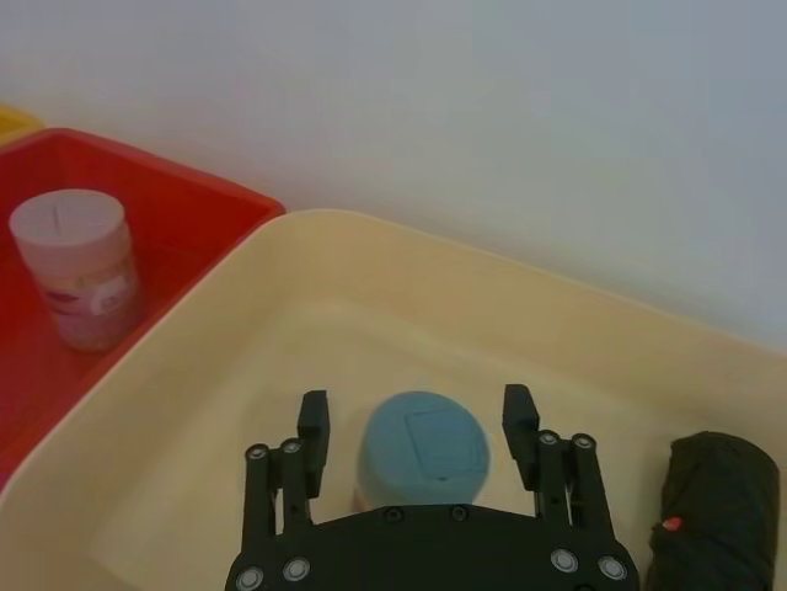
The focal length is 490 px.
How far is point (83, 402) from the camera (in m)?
0.170
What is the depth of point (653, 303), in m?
0.332
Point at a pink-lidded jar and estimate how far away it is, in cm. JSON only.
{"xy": [71, 237], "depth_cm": 22.9}
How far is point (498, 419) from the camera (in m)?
0.299
